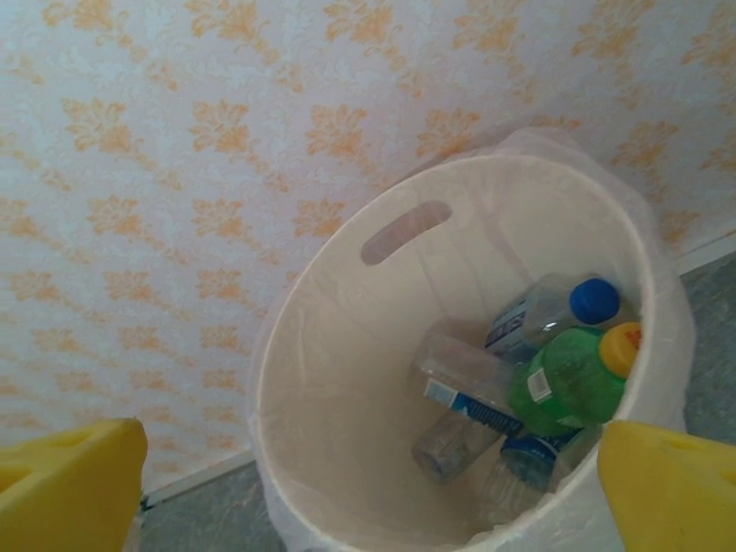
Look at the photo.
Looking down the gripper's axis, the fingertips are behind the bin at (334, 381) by 23.8 centimeters.
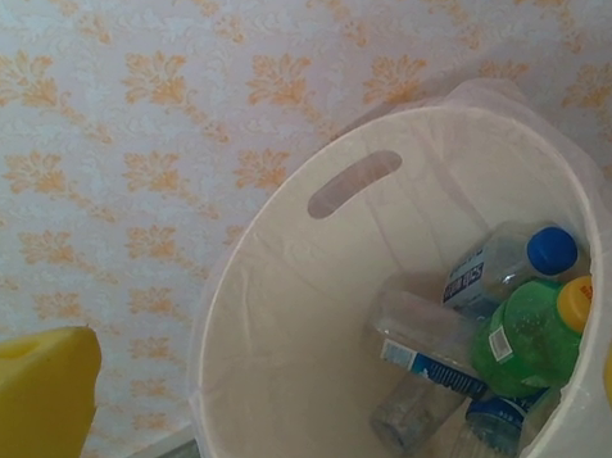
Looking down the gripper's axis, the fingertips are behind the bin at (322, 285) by 27.7 centimeters.
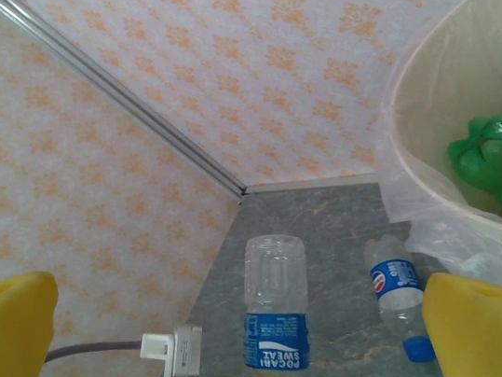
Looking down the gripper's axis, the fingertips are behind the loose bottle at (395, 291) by 26.3 centimeters.
